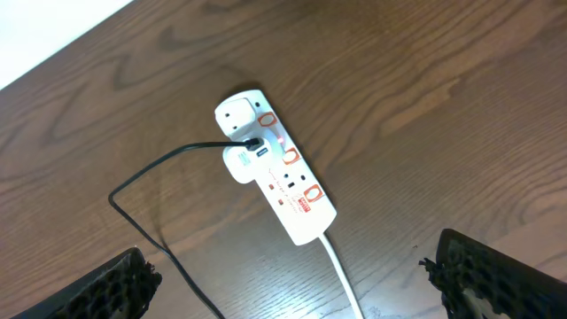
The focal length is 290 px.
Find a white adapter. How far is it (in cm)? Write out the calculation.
Position in the image: (270, 164)
Endpoints: (226, 100), (313, 239)
Apparent size = sqrt((313 - 226)^2 + (239 - 100)^2) = 164 px
Physical size: about 20.5 cm
Depth = focal length * physical size / apparent size = 290 * 20.5 / 164 = 36.2 cm
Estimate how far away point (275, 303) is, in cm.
38.1
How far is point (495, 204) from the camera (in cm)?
35.6
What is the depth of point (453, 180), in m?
0.362
